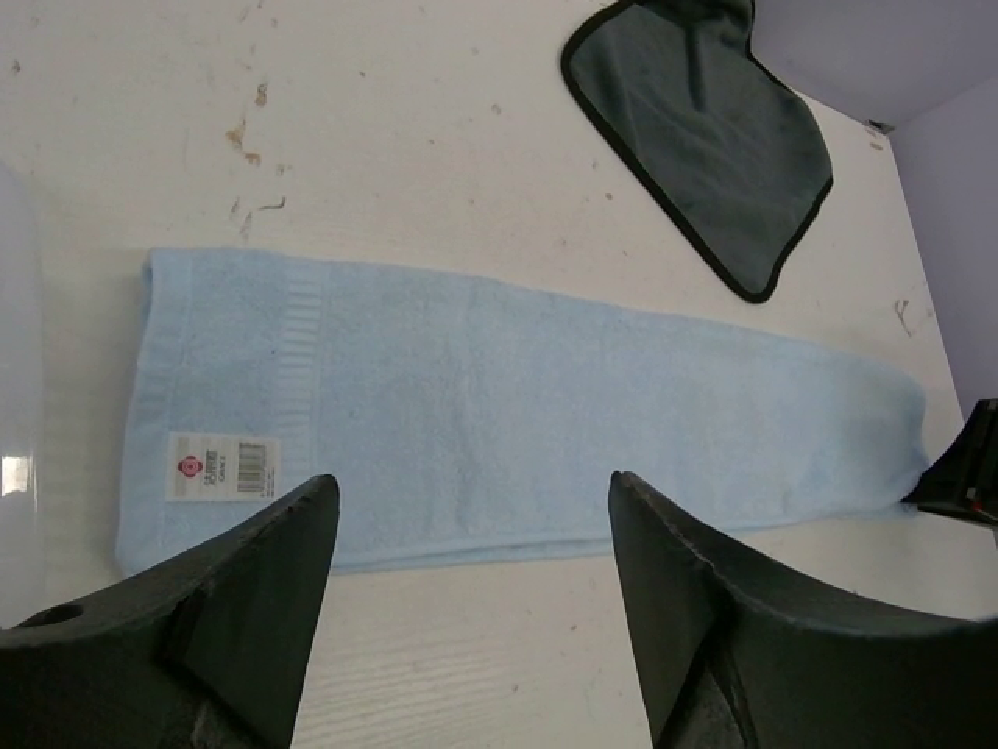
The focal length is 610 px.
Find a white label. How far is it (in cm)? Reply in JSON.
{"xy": [212, 467], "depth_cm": 27.8}
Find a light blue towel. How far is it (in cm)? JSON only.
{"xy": [473, 409], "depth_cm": 35.8}
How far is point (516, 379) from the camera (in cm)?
38.0
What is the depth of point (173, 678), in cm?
7.2
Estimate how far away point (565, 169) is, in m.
0.452
